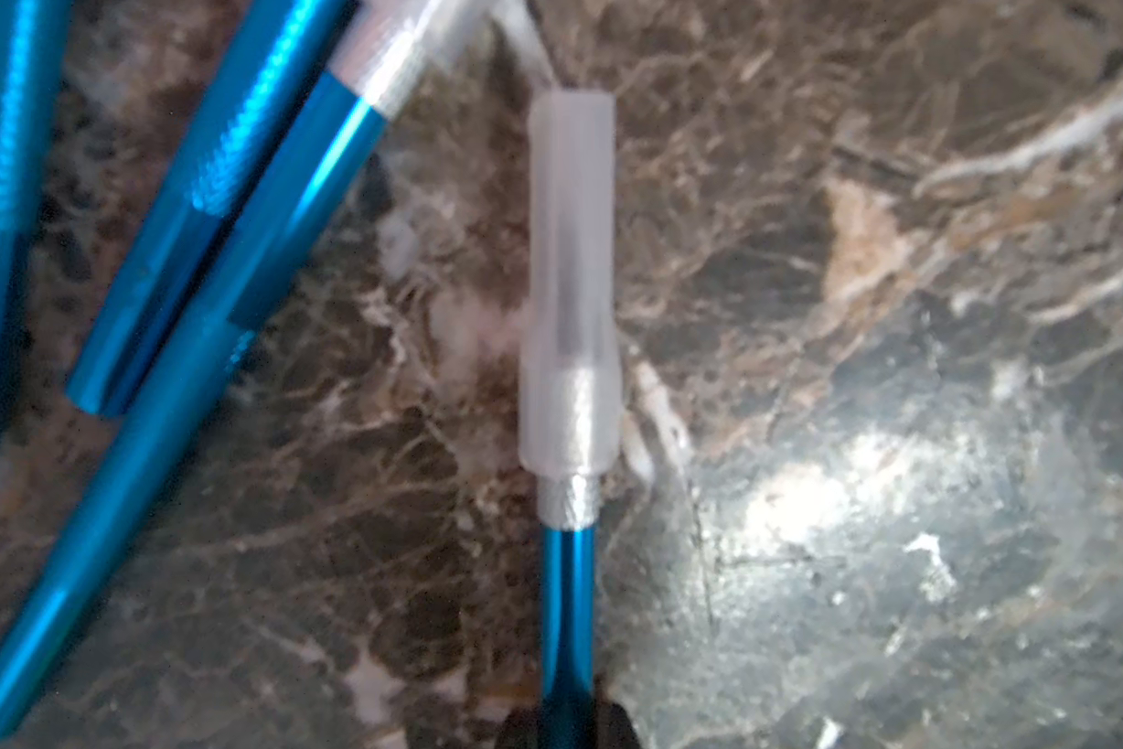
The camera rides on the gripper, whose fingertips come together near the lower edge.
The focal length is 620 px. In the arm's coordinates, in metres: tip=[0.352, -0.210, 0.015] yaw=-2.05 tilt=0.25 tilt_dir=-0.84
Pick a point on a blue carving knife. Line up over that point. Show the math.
Blue carving knife: at (569, 608)
Going straight down, the gripper lands at: (564, 738)
Offset right in the picture ≈ 0.001 m
Offset up in the picture ≈ 0.025 m
Picture right, in the arm's axes = (cos(yaw), sin(yaw)) = (cos(-2.05), sin(-2.05)) = (-0.461, -0.887)
Picture up, in the arm's axes = (-sin(yaw), cos(yaw)) = (0.887, -0.461)
Move = offset right × picture right + offset up × picture up = 0.001 × (-0.461, -0.887) + 0.025 × (0.887, -0.461) = (0.022, -0.012) m
Goal = tip + move = (0.352, -0.210) + (0.022, -0.012) = (0.374, -0.222) m
Length of the move = √(0.022² + (-0.012)²) = 0.025 m
Lined up before moving (within 0.02 m)? 0.025 ≥ 0.02, so no
